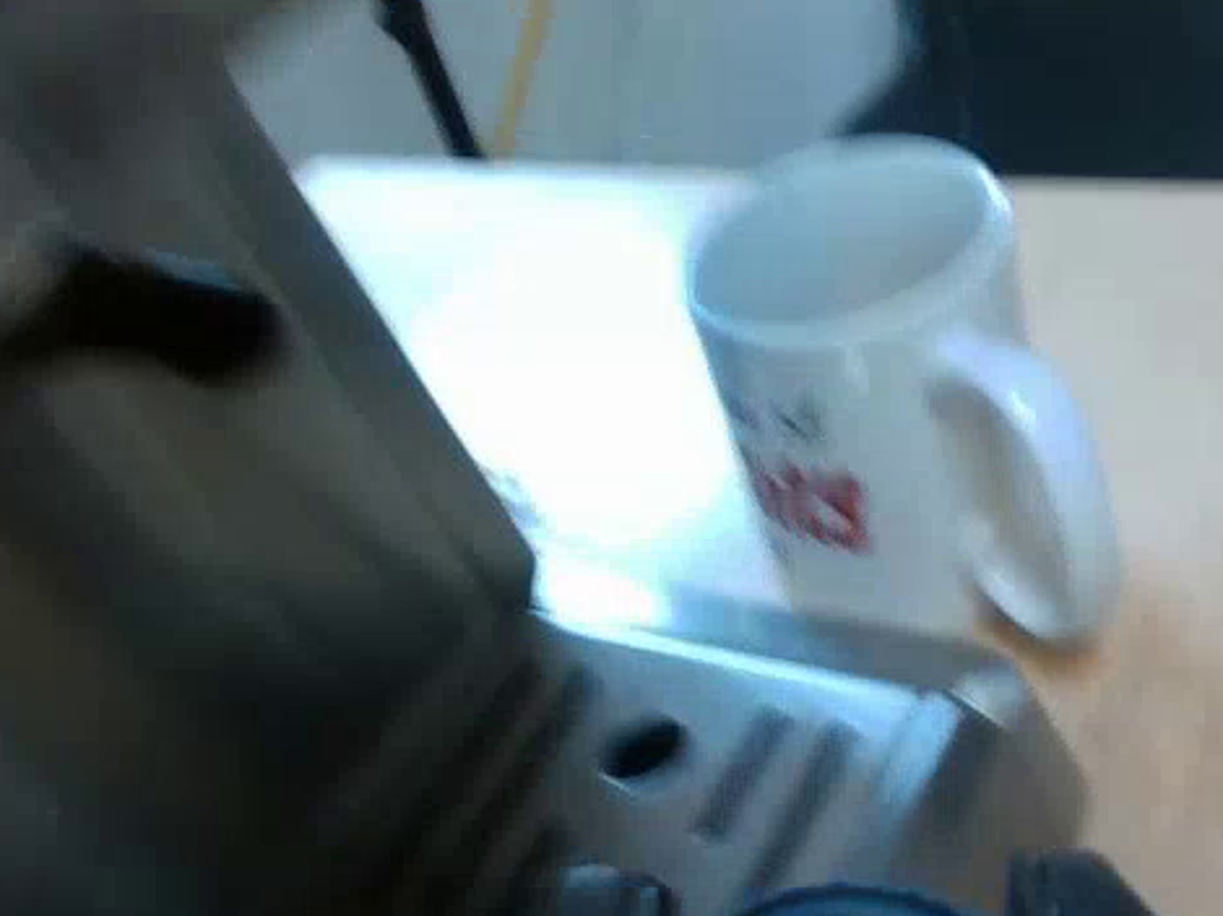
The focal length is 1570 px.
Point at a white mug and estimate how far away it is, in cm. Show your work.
Position in the image: (917, 451)
Endpoints: (811, 150), (973, 614)
Apparent size = √((973 − 811)² + (614 − 150)²) = 491 px
True size ≈ 12.5 cm
Distance = focal length × true size ÷ apparent size = 1570 × 12.5 ÷ 491 = 40.0 cm
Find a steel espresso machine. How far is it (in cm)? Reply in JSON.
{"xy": [376, 883], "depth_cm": 31.5}
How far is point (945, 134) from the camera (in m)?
1.012
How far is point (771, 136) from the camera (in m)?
1.424
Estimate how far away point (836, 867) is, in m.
0.289
